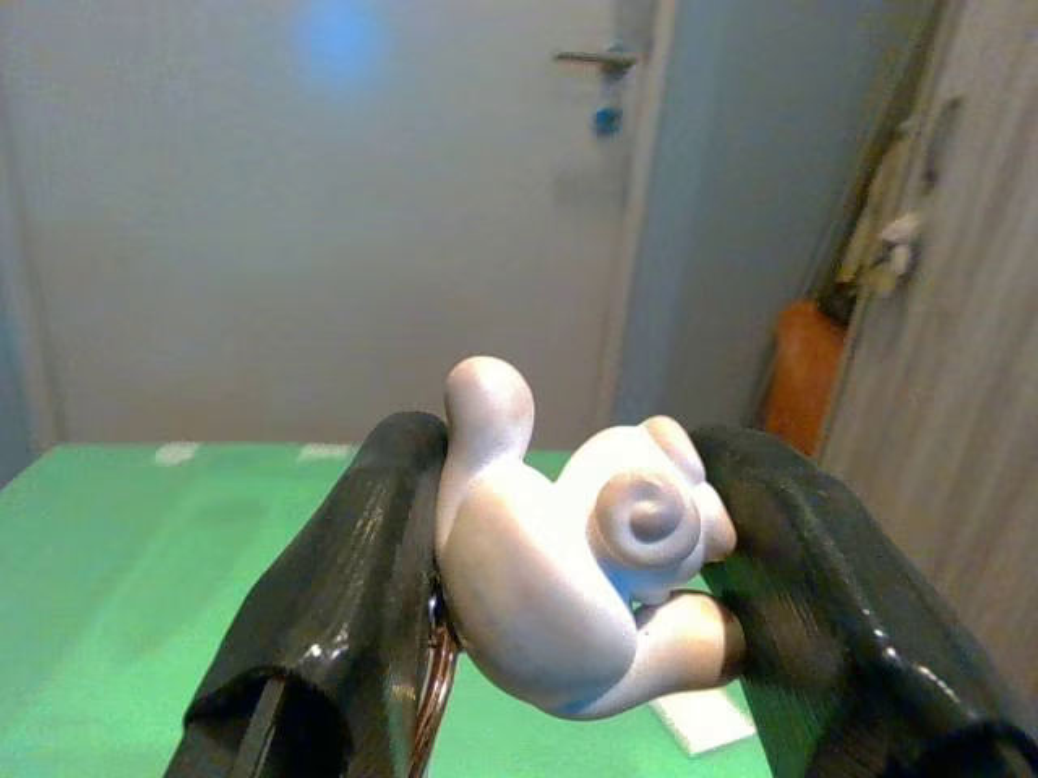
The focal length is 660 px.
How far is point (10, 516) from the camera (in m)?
0.527
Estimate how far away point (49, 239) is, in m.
0.890
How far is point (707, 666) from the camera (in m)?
0.076
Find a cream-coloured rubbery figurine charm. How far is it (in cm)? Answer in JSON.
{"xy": [563, 571], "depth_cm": 7.1}
